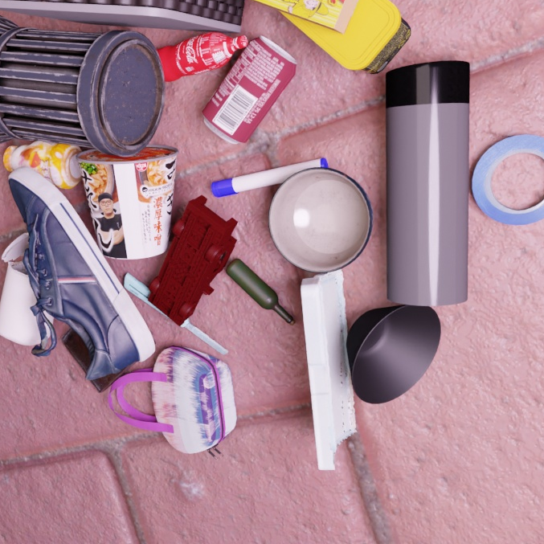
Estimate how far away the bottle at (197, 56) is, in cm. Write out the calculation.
Edges: (161, 64), (248, 40)
Actual size ≈ 10.5 cm
Size in pixels = √((248 − 161)² + (64 − 40)²) = 90 px
Focal length ≈ 740 px
Distance = focal length × actual size ÷ size in pixels = 740 × 10.5 ÷ 90 = 86.3 cm
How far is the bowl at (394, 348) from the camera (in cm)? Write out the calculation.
Edges: (391, 306), (391, 400)
Actual size ≈ 10.4 cm
Size in pixels = 400 − 306 = 94 px
Distance = focal length × actual size ÷ size in pixels = 740 × 10.4 ÷ 94 = 81.9 cm
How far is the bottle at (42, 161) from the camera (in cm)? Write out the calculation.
Edges: (2, 156), (80, 170)
Actual size ≈ 10.5 cm
Size in pixels = √((80 − 2)² + (170 − 156)²) = 79 px
Distance = focal length × actual size ÷ size in pixels = 740 × 10.5 ÷ 79 = 98.4 cm
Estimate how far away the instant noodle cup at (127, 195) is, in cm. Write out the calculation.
Edges: (146, 147), (146, 258)
Actual size ≈ 13.7 cm
Size in pixels = 258 − 147 = 111 px
Distance = focal length × actual size ÷ size in pixels = 740 × 13.7 ÷ 111 = 91.3 cm
